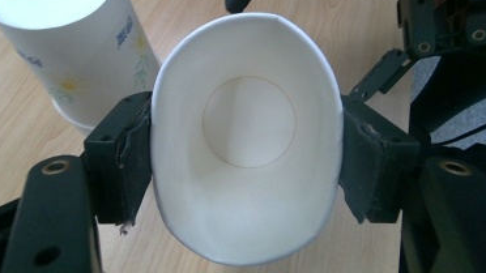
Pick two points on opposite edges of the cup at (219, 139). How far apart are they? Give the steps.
Real size ≈ 6.1 cm
Endpoints: (152, 139), (341, 139)
Size in pixels = 341 - 152 = 189 px
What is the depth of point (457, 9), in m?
0.149
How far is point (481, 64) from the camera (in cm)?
30.5
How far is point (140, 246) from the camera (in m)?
0.236
